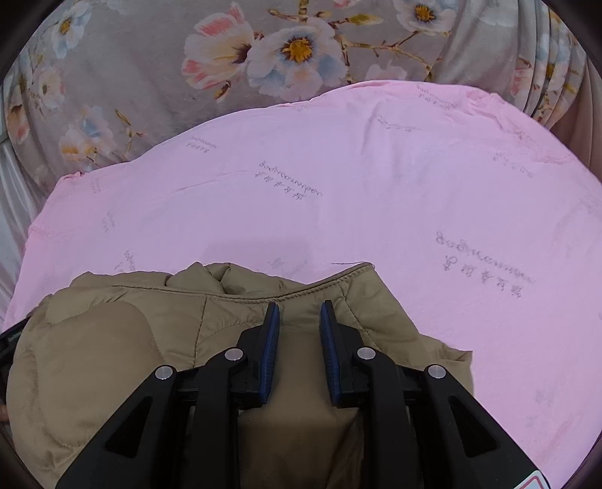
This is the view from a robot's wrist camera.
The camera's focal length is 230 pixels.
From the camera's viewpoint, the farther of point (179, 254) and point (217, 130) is point (217, 130).
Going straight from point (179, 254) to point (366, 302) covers 19 centimetres.
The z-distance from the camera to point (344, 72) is 41 centimetres.
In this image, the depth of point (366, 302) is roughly 12 centimetres.
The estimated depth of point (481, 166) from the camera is 22 centimetres.
